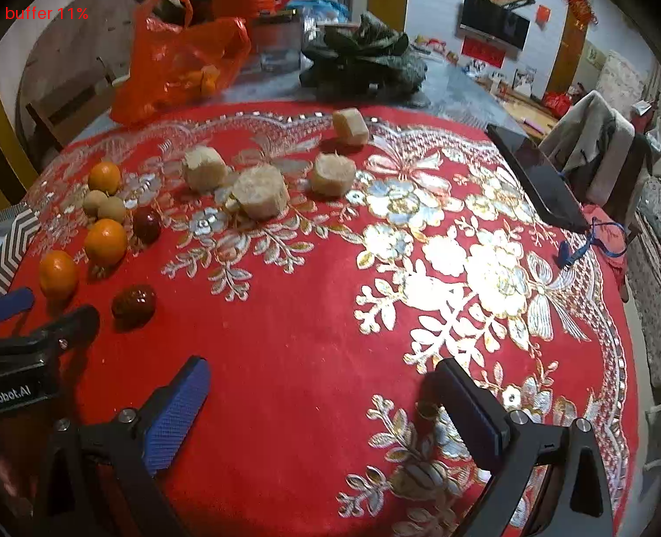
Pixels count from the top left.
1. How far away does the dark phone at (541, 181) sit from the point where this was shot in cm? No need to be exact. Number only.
20
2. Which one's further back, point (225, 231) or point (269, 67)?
point (269, 67)
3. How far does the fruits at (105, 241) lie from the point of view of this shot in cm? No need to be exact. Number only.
12
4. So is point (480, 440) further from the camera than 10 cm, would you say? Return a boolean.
False
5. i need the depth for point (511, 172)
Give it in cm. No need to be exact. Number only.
21
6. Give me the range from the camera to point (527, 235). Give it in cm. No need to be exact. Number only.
16
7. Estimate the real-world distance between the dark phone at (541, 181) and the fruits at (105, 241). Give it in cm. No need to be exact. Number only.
36
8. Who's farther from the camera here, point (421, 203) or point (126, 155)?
point (126, 155)
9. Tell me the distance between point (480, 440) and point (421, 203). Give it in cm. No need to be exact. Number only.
15
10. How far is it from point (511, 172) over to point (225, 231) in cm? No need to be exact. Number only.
27
